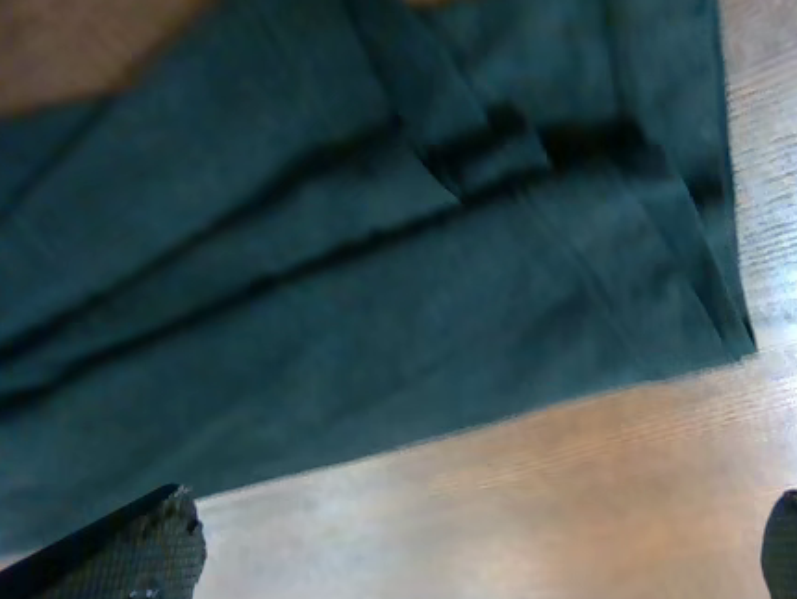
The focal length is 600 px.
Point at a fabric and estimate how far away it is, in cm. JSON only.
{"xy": [304, 256], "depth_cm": 18.6}
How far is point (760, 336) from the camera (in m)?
0.190
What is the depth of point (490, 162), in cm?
16.5
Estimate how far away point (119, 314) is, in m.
0.205
